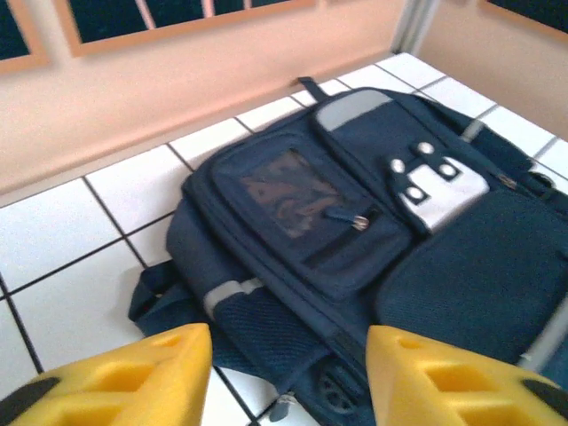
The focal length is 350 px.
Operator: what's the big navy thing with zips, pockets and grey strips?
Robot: a backpack
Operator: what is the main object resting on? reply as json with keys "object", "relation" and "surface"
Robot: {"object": "dark blue backpack", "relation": "on", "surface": "white tiles"}
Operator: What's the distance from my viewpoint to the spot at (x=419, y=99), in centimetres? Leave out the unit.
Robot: 44.7
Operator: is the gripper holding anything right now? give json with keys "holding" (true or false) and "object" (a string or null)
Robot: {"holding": false, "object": null}
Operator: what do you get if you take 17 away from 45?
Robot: 28
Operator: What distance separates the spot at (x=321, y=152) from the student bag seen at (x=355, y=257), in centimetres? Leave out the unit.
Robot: 12.8
